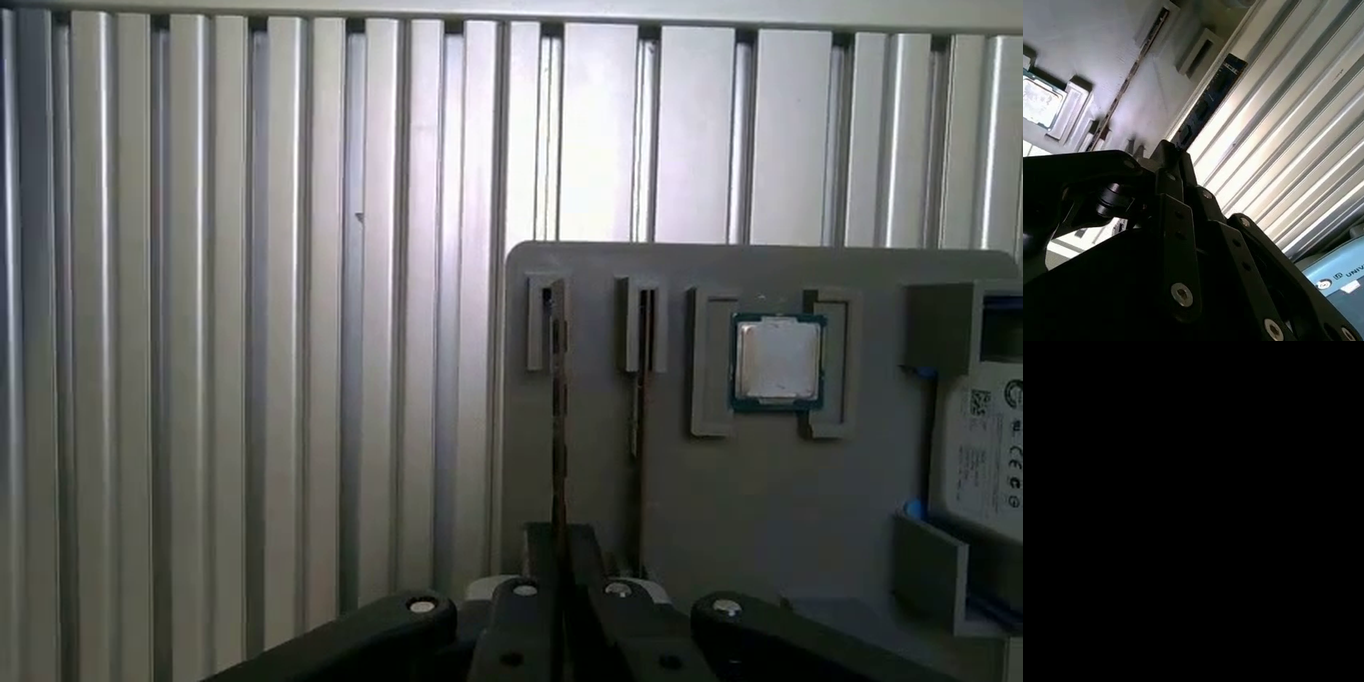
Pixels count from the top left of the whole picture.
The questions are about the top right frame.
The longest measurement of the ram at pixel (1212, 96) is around 5.2 cm.
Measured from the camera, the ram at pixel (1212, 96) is 14.0 cm away.
